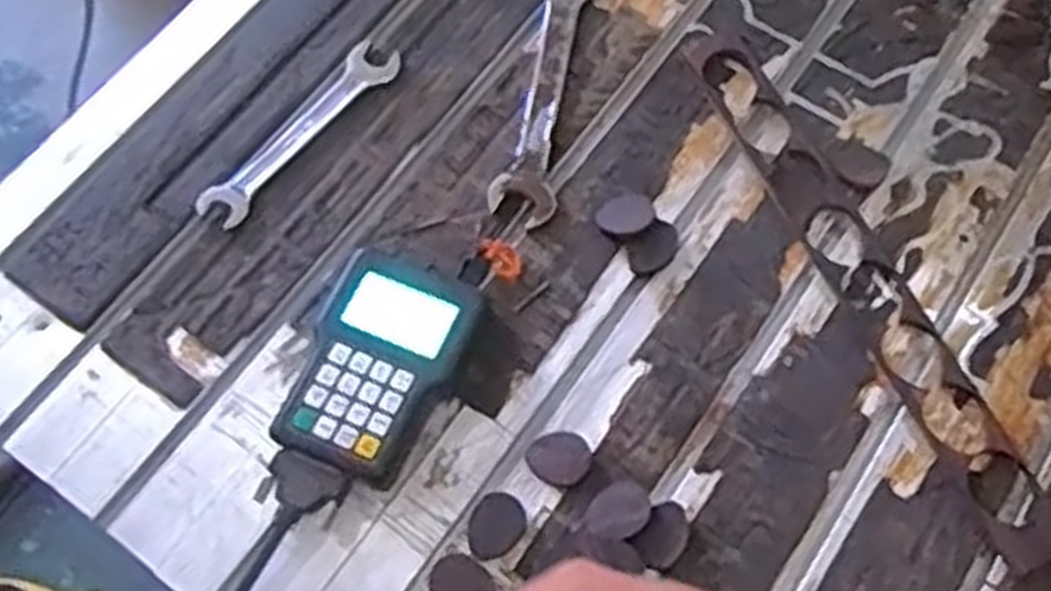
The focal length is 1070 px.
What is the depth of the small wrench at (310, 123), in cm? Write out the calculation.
Edge pixels: (208, 222), (387, 51)
True span across the view ≈ 19.1 cm
Span in the image = √((387 - 208)² + (222 - 51)²) = 248 px
Depth = focal length · true span / span in the image = 1070 · 19.1 / 248 = 82.4 cm
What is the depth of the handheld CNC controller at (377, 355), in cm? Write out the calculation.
Edge pixels: (425, 267), (334, 470)
True span across the view ≈ 15.4 cm
Span in the image = √((425 - 334)² + (470 - 267)²) = 222 px
Depth = focal length · true span / span in the image = 1070 · 15.4 / 222 = 74.2 cm
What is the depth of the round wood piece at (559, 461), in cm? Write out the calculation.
Edge pixels: (524, 460), (594, 460)
True span across the view ≈ 4.7 cm
Span in the image = 594 - 524 = 70 px
Depth = focal length · true span / span in the image = 1070 · 4.7 / 70 = 71.8 cm
